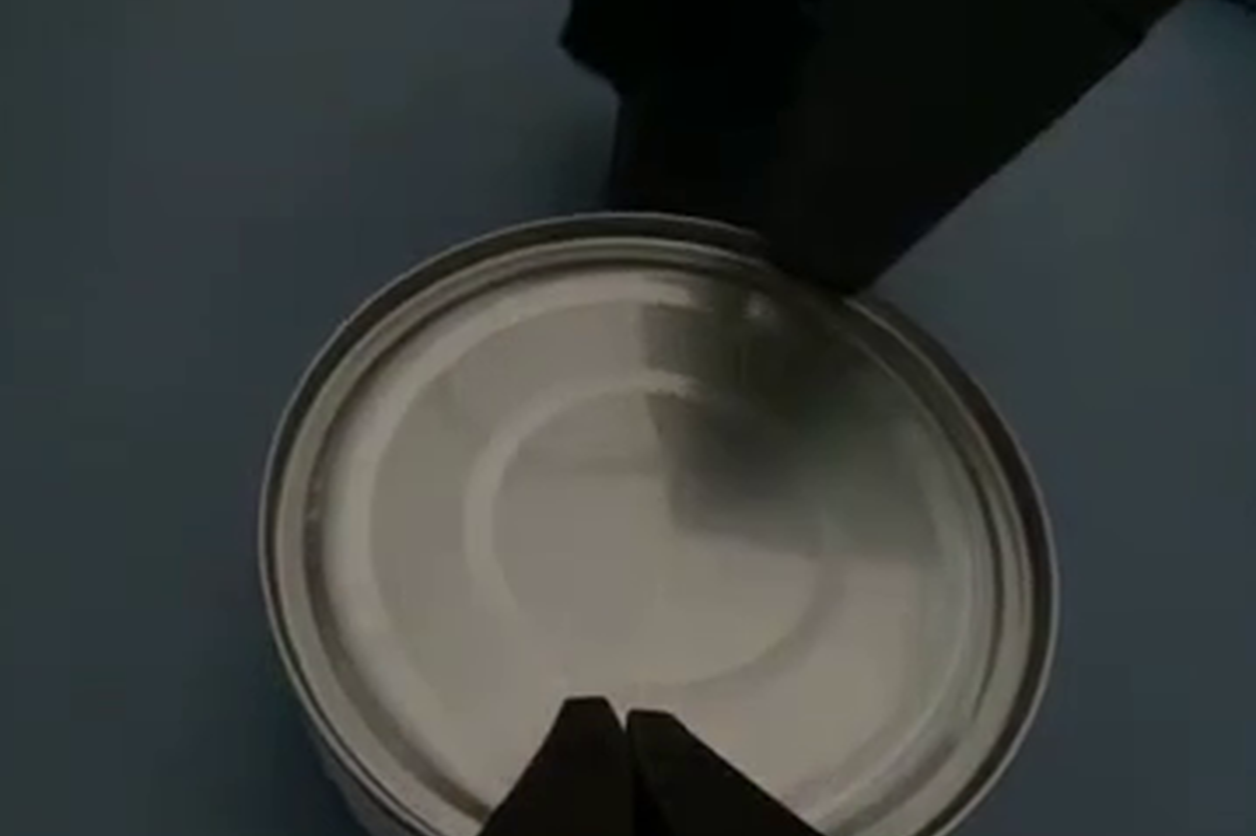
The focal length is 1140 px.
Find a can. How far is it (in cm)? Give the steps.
Pixel: (652, 491)
Opposite edges: (264, 555), (1048, 536)
Span in pixels = √((1048 - 264)² + (555 - 536)²) = 784 px
True span ≈ 8.0 cm
Depth = focal length × true span / span in pixels = 1140 × 8.0 / 784 = 11.6 cm
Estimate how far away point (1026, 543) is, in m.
0.117
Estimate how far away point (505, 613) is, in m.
0.116
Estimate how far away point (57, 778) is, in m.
0.121
